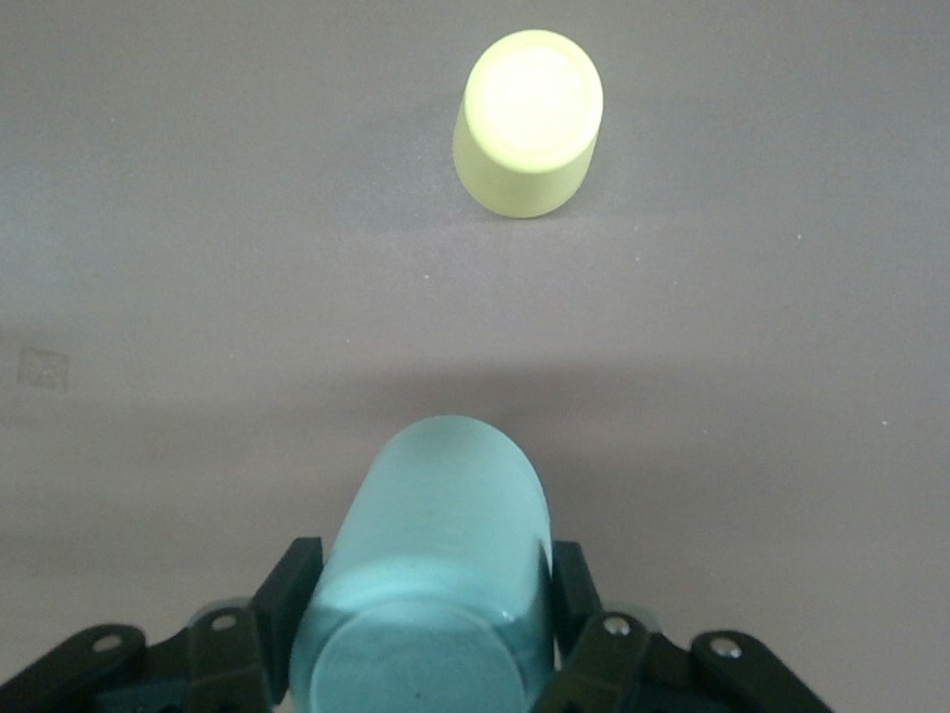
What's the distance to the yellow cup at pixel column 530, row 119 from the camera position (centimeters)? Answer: approximately 23.1 cm
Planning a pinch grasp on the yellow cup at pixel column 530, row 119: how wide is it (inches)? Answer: approximately 2.2 in
